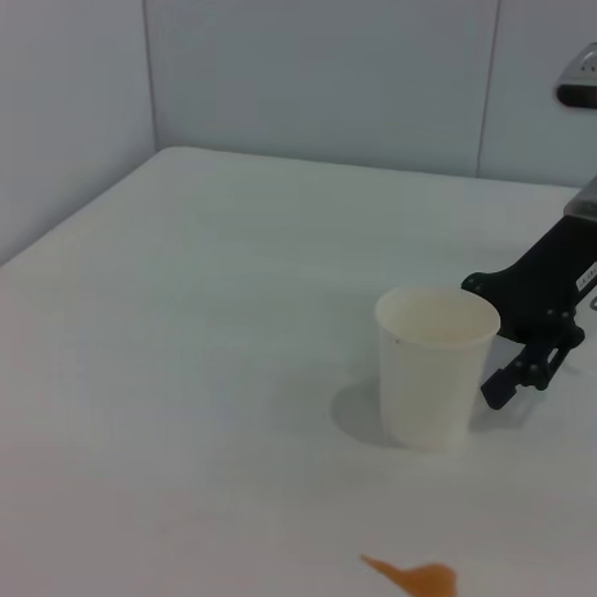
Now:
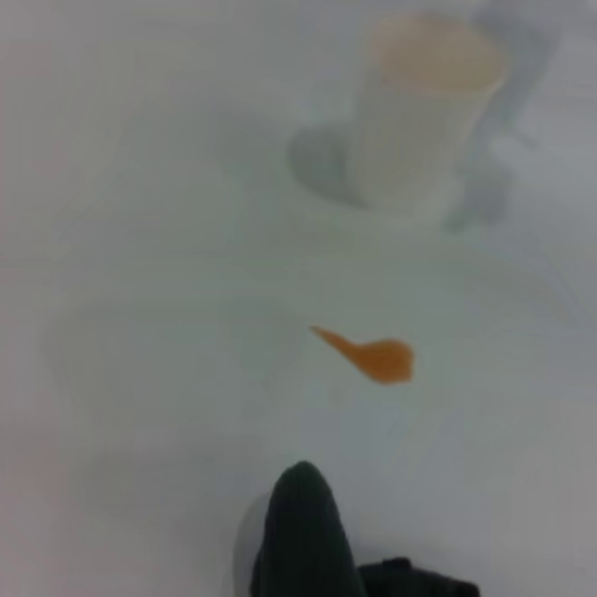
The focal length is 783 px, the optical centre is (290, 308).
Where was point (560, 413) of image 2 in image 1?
out of view
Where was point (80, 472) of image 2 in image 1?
out of view
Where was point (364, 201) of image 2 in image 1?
[400, 443]
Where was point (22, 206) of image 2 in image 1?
[111, 476]
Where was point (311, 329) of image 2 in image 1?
[361, 559]
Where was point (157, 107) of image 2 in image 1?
[220, 384]
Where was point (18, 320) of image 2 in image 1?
[109, 571]
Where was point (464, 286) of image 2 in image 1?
[498, 510]
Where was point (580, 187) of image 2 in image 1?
[596, 414]
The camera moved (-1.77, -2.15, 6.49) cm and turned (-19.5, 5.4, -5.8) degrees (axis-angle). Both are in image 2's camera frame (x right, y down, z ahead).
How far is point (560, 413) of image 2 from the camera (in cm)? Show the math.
Match in image 1: out of view, so can't triangulate
Depth ≈ 33.7 cm
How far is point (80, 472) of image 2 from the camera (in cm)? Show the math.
Match in image 1: out of view, so can't triangulate
Depth ≈ 28.0 cm
